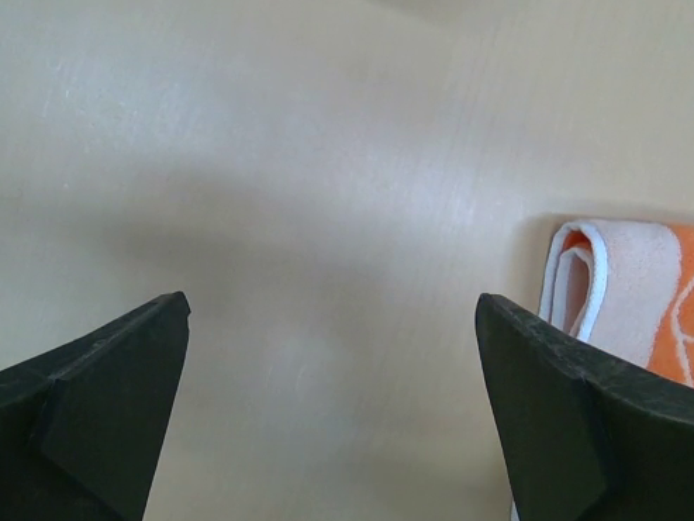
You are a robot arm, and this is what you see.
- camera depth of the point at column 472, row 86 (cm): 24.9
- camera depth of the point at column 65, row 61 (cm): 20.2
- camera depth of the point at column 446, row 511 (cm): 27.9
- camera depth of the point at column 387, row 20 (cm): 23.3
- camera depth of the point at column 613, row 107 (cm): 27.2
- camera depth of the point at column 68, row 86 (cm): 20.3
